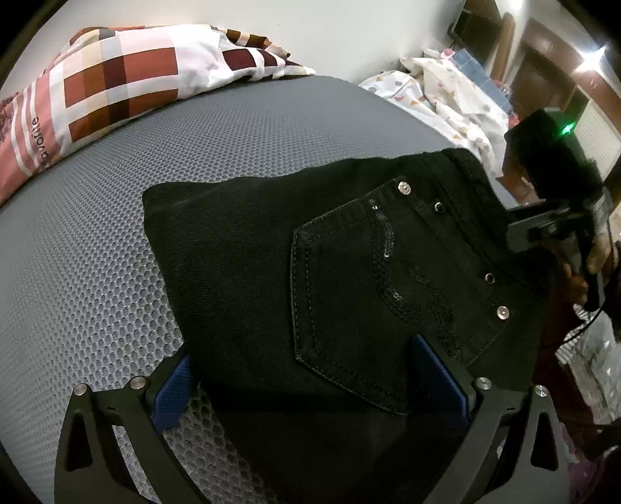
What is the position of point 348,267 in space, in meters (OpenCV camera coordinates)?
(0.019, 0.003, 0.122)

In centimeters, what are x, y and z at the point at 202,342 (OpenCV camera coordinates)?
(-4.7, 3.5, 9.1)

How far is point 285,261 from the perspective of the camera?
11.5 centimetres

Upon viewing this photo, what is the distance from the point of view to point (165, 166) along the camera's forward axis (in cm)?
17.6

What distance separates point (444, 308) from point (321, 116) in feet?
0.936

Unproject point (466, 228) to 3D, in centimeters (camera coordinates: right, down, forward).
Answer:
(11.2, -2.3, 14.6)

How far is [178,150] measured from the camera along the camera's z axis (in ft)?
0.626

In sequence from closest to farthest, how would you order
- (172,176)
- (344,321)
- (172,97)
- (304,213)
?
1. (344,321)
2. (304,213)
3. (172,176)
4. (172,97)

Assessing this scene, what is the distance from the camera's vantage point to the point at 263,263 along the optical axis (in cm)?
11.2

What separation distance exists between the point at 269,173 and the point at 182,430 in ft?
0.633

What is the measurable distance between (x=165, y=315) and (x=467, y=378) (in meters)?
0.144

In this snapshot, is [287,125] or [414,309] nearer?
[414,309]

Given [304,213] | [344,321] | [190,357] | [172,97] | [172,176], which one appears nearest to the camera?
[190,357]

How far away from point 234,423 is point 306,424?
31 millimetres

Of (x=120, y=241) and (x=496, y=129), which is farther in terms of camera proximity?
(x=496, y=129)

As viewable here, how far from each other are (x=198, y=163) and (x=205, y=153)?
0.67 inches

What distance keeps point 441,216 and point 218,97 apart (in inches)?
13.49

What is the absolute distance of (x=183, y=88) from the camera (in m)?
0.238

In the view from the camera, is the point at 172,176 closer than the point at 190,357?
No

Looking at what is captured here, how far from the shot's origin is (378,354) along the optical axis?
10.4cm

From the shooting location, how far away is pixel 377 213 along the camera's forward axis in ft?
0.458

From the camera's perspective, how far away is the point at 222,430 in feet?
0.283

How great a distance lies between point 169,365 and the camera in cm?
7.4
